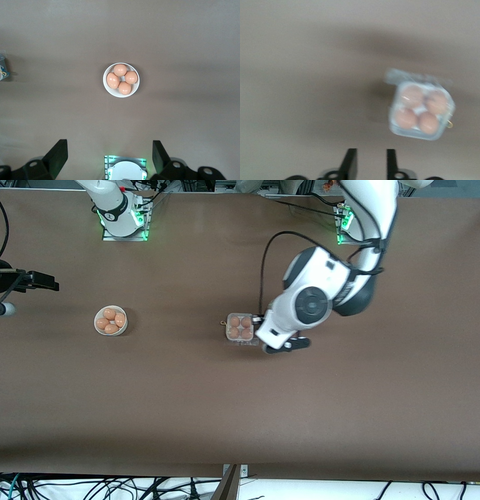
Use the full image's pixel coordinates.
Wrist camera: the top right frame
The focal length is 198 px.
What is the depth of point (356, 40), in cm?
34.6
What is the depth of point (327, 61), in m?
0.357
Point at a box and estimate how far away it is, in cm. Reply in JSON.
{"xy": [418, 136], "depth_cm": 39.4}
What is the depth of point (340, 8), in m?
0.322
